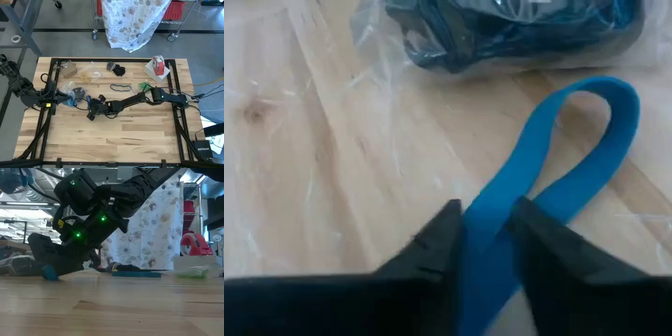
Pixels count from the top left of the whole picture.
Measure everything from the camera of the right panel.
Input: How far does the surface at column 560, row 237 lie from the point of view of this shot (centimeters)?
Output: Somewhere near 7.4 cm.
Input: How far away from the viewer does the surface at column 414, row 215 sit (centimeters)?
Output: The depth is 9.8 cm.
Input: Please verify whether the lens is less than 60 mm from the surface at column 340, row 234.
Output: no
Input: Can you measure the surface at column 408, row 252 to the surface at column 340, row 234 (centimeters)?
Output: Just about 3.9 cm.
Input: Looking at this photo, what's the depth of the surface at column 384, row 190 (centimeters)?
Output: The camera is 10.4 cm from the surface at column 384, row 190.
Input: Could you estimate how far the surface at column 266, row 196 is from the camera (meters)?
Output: It's roughly 0.109 m from the lens.
